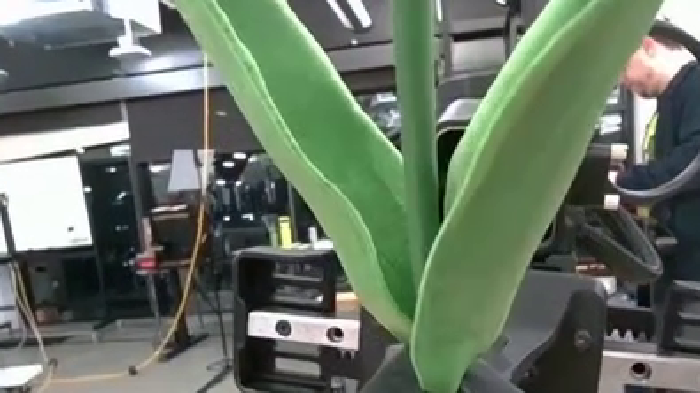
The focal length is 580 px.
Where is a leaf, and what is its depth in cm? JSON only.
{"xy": [514, 163], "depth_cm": 8.3}
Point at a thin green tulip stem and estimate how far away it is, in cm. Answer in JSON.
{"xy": [404, 15], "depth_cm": 8.1}
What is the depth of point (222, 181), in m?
4.709
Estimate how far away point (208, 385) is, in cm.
387.4
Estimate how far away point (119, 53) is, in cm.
473.2
